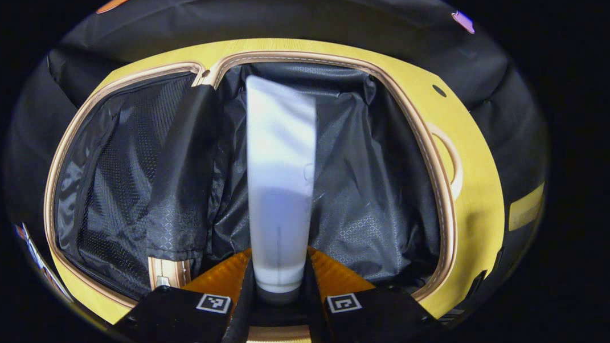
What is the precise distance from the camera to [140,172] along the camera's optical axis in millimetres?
113

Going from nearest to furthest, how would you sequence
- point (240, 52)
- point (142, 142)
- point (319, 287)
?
point (319, 287), point (142, 142), point (240, 52)

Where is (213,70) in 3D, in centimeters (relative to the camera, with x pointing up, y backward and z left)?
(12.9, -15.3, 9.7)

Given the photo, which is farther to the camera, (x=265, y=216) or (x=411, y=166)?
(x=411, y=166)

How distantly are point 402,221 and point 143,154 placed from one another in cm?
27.0

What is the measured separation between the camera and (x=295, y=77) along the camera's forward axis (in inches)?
8.05

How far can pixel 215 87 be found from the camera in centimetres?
15.5

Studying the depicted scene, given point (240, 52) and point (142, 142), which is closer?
point (142, 142)

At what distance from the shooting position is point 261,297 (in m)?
0.086

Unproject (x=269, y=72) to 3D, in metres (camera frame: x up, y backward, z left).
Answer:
(0.143, -0.194, 0.041)

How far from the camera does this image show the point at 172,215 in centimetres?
9.3

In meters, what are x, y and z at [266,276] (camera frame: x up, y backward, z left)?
(-0.076, -0.095, 0.022)

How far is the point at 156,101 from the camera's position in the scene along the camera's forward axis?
0.467 ft

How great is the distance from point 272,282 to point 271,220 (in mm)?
53

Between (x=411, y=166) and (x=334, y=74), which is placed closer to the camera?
(x=411, y=166)

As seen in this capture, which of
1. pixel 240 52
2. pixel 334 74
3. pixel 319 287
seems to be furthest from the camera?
pixel 334 74

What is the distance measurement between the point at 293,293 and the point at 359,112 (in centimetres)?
24.3

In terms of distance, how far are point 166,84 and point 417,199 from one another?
0.323m

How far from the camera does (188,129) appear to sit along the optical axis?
122 millimetres

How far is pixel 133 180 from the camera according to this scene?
0.349 feet

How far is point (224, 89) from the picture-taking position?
17.8 cm

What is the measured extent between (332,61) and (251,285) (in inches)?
10.67
